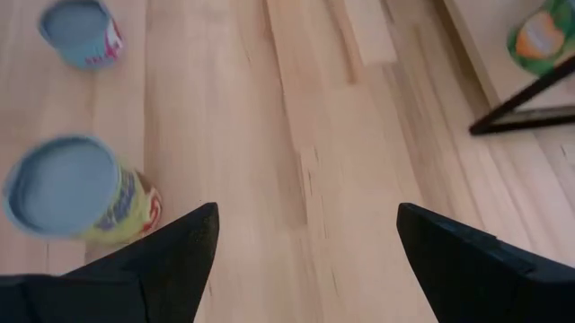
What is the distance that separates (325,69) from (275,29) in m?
0.08

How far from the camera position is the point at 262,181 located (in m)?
0.27

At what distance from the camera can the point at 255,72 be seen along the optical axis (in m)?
0.31

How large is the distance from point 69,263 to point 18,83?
0.618 feet

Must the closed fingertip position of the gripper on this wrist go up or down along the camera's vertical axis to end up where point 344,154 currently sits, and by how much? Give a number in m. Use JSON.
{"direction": "up", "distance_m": 0.027}

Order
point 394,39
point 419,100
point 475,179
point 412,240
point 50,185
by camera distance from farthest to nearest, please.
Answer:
point 394,39, point 419,100, point 475,179, point 50,185, point 412,240

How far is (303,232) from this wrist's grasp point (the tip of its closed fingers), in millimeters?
150

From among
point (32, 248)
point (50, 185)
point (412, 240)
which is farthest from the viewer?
point (32, 248)

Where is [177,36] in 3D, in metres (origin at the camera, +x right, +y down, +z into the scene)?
(-0.119, -0.139, 0.315)

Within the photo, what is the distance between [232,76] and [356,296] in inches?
9.42

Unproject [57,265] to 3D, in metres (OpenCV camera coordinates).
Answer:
(-0.183, 0.081, 0.230)

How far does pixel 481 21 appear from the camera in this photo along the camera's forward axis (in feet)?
0.96

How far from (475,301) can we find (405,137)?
0.797 feet

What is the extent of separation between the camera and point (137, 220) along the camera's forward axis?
21.0cm

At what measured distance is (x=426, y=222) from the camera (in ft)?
0.29

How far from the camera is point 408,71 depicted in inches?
12.63

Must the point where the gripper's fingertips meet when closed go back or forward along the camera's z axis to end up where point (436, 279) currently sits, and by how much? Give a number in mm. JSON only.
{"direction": "back", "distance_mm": 25}

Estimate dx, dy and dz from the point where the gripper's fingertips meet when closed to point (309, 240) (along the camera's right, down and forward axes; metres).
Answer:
(0.010, 0.048, 0.142)

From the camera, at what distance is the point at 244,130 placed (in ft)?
0.93

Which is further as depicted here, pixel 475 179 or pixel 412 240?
pixel 475 179

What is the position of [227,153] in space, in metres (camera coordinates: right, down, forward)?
(-0.055, -0.009, 0.273)

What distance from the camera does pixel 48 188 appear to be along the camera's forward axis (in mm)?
175

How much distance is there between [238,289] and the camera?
234mm

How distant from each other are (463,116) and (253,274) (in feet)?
0.87

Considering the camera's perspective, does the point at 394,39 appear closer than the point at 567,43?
No

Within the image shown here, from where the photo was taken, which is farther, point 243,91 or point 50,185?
point 243,91

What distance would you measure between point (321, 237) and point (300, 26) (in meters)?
0.24
